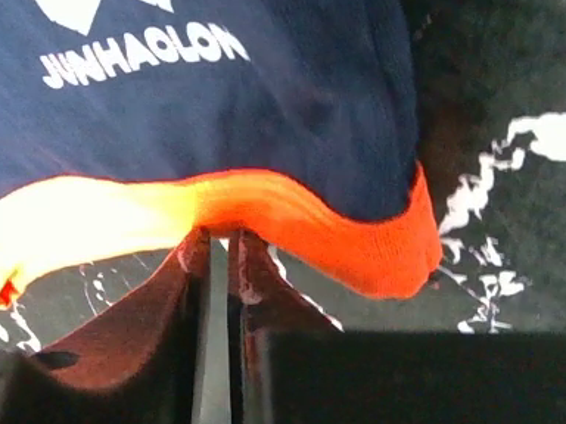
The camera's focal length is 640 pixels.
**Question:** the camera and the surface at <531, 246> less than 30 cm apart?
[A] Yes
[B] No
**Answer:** A

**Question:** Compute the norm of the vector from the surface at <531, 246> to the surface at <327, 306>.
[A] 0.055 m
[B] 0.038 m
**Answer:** A

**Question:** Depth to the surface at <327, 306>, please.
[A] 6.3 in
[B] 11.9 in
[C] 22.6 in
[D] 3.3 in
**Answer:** A

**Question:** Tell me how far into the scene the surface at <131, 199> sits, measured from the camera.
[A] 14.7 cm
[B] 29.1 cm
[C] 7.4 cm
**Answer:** A

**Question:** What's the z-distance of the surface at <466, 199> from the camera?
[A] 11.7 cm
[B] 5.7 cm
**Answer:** A

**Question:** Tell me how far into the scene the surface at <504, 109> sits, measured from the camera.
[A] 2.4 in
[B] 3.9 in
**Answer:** B

